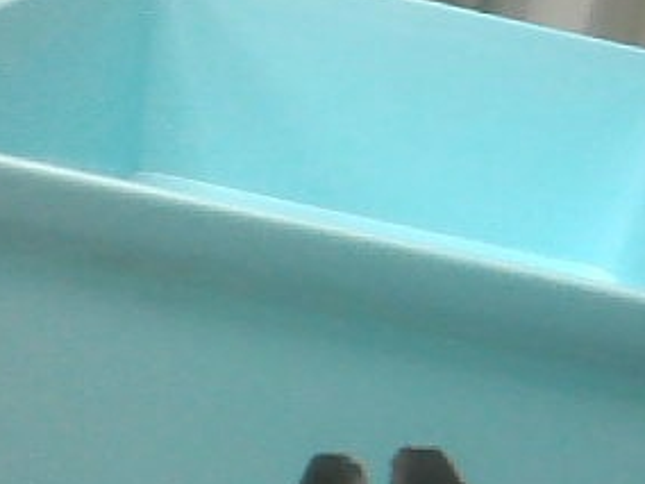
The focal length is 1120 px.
From the lens, pixel (587, 391) is about 0.19 m away.
The nearer to the camera, of pixel (364, 67) and pixel (121, 260), is pixel (121, 260).
The distance from the camera to pixel (587, 212) is 0.49 m.
The distance between the lens and pixel (282, 246) is 0.18 m.
The depth of pixel (103, 198) is 0.18 m.
The z-distance from the camera to pixel (534, 112) is 0.48 m.
As the crow flies, pixel (364, 67) to pixel (103, 198) is 0.30 m.
